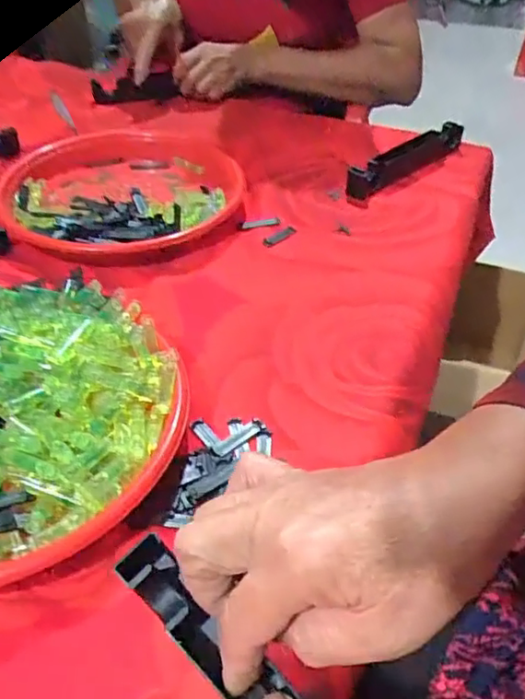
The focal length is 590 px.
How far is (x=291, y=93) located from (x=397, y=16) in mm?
293

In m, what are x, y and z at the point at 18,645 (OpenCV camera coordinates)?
(-0.129, 0.157, 0.309)

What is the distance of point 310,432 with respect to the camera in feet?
1.379

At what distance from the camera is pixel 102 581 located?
0.331 m

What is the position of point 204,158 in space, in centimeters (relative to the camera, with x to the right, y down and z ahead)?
(-6.6, -21.4, 67.3)

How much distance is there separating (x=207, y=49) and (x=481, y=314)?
79.6 centimetres

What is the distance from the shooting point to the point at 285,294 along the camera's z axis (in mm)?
533

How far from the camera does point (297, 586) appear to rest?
0.207 meters

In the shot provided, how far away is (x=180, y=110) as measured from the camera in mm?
798

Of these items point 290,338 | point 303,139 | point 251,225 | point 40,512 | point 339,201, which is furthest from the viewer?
point 303,139

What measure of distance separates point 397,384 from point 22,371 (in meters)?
0.272

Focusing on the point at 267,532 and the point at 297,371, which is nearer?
the point at 267,532

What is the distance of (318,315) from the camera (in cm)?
51.5

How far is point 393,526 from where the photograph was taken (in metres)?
0.211

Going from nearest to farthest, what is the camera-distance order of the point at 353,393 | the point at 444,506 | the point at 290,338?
the point at 444,506 < the point at 353,393 < the point at 290,338

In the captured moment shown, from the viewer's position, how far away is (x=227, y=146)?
0.706 meters

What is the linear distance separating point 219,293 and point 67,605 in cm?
28.6

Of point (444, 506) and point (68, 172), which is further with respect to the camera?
point (68, 172)

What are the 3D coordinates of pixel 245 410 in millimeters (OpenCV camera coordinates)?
(-12, 44, 430)

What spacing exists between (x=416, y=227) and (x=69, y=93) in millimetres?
498

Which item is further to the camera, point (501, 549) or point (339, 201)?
point (339, 201)

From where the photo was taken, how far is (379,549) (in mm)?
207

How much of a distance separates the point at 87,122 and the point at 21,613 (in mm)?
699
